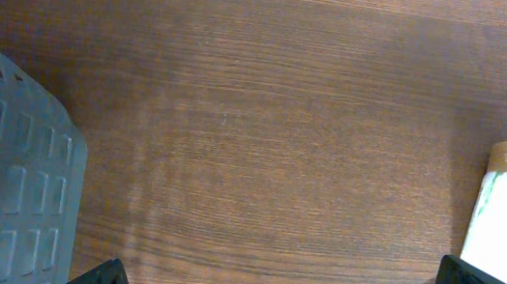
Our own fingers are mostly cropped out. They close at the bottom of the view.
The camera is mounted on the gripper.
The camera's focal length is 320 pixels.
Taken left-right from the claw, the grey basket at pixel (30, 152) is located 16.3 cm left.
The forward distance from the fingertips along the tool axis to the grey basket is 11.2 cm.
